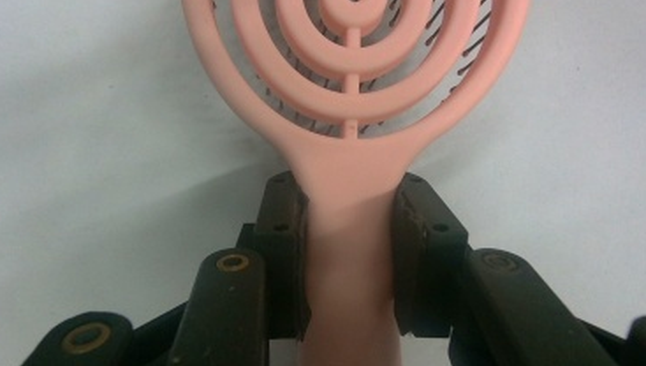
the pink hairbrush at (349, 111) depth (from camera): 0.075 m
depth of pixel (231, 122): 0.116 m
pixel (87, 210) depth (from camera): 0.111 m
pixel (4, 108) observed depth: 0.112 m
